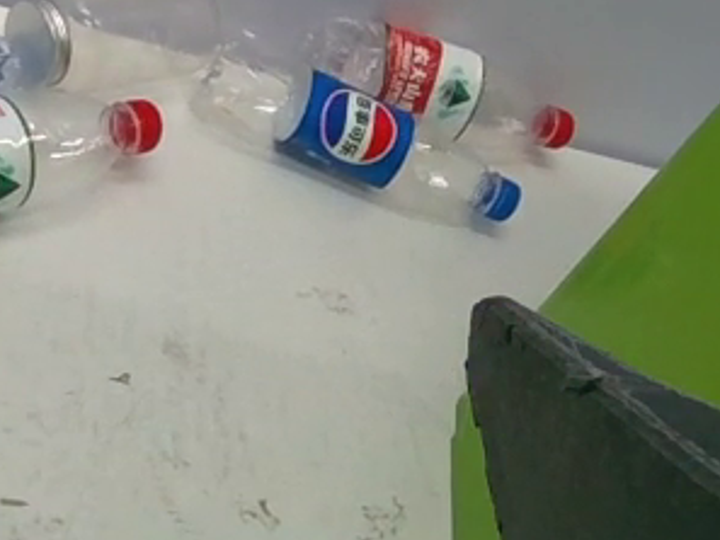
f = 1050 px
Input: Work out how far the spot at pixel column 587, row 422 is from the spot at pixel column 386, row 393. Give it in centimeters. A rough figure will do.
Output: 51 cm
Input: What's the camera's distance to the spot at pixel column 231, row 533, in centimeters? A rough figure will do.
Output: 50 cm
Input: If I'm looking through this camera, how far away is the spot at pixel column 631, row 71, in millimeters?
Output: 856 mm
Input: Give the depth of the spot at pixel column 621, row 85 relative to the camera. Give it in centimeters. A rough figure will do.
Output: 87 cm
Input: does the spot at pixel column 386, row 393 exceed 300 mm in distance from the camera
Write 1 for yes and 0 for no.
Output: 1
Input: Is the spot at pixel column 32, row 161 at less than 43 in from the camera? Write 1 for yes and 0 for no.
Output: 1
